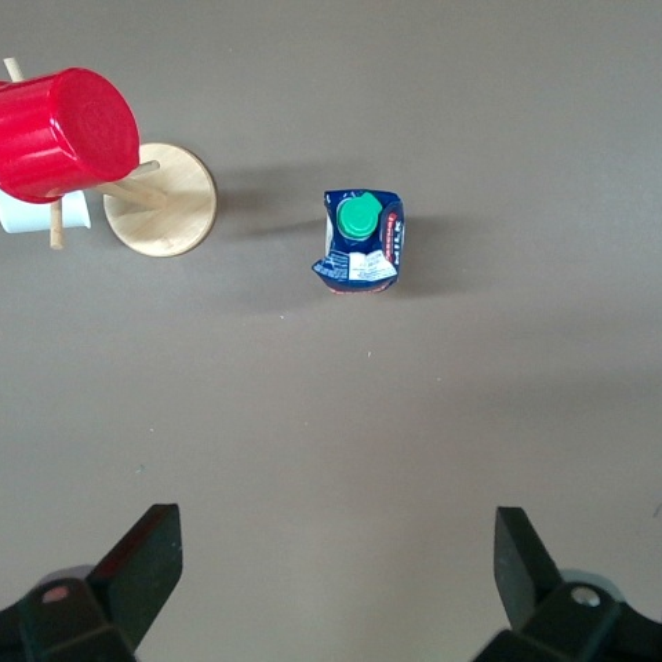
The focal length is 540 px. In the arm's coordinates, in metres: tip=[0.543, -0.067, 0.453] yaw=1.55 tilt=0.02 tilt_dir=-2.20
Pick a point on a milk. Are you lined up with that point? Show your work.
Milk: at (360, 240)
Going straight down, the gripper lands at: (370, 360)
Gap right in the image: about 0.000 m
Gap up in the image: about 0.117 m
Image right, in the arm's axes = (cos(yaw), sin(yaw)) = (cos(1.55), sin(1.55)) = (0.021, 1.000)
Image up, in the arm's axes = (-sin(yaw), cos(yaw)) = (-1.000, 0.021)
Move = gap right * image right + gap up * image up = 0.000 * (0.021, 1.000) + 0.117 * (-1.000, 0.021) = (-0.117, 0.002) m
New position = tip + move = (0.543, -0.067) + (-0.117, 0.002) = (0.426, -0.065) m
Length of the move = sqrt((-0.117)^2 + 0.002^2) = 0.117 m
Lined up (within 0.02 m)? 0.117 >= 0.02, so no
